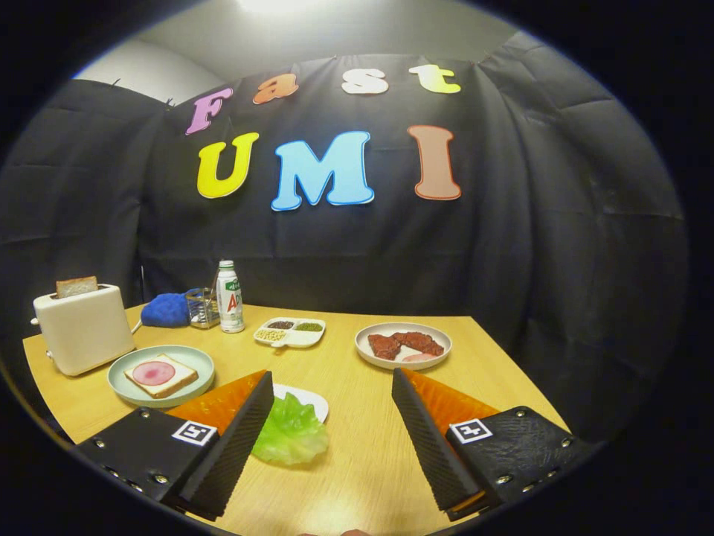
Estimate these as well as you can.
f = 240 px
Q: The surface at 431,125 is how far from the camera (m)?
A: It's roughly 0.569 m from the lens.
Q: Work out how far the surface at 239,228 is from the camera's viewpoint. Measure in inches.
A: I'd estimate 29.7 in.
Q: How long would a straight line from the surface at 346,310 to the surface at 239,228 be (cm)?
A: 47.9 cm
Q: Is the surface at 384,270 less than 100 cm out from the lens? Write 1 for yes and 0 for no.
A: 1
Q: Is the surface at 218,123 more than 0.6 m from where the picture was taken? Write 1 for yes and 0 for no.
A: 1
